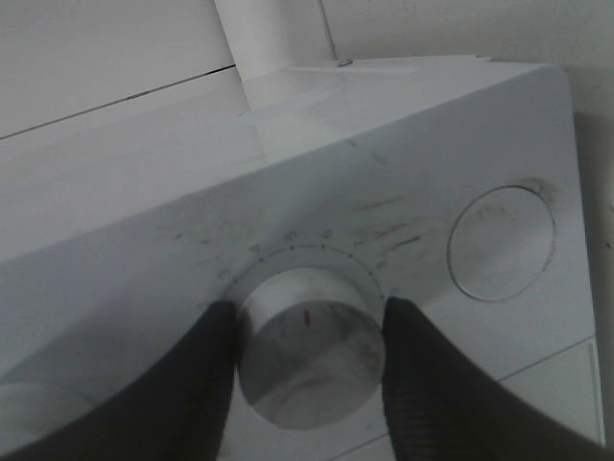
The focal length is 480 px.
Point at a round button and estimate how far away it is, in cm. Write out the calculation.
Pixel: (502, 239)
Edges: (458, 286), (543, 201)
Apparent size = √((543 - 458)² + (286 - 201)²) = 120 px
True size ≈ 3.5 cm
Distance from the camera = focal length × true size / apparent size = 480 × 3.5 / 120 = 14.0 cm
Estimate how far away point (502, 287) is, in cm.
14.4
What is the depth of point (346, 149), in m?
0.12
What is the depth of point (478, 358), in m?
0.15
